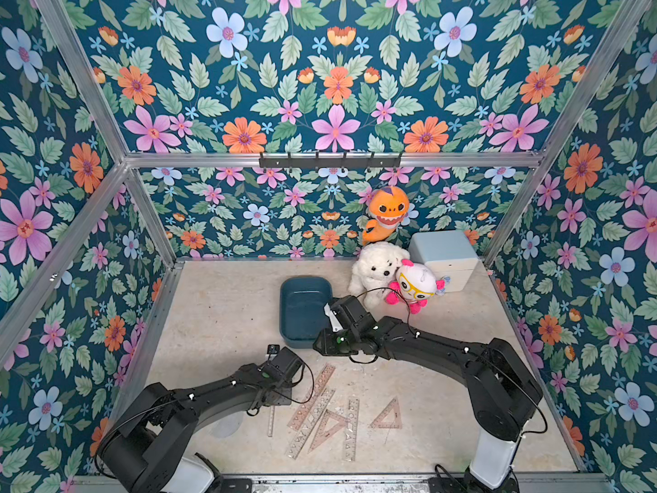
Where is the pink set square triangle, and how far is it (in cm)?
(332, 423), 86.1 cm
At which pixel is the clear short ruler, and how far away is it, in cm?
(352, 415), 87.3 cm
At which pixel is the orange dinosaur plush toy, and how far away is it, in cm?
(389, 205), 98.3 cm
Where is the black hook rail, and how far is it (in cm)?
(289, 162), 93.5 cm
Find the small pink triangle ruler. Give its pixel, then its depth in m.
(390, 417), 0.873 m
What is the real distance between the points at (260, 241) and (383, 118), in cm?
57.4
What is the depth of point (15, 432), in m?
0.640
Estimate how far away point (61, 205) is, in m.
0.749
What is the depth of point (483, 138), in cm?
91.9
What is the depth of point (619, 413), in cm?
75.0
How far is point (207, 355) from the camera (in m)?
0.982
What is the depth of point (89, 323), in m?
0.857
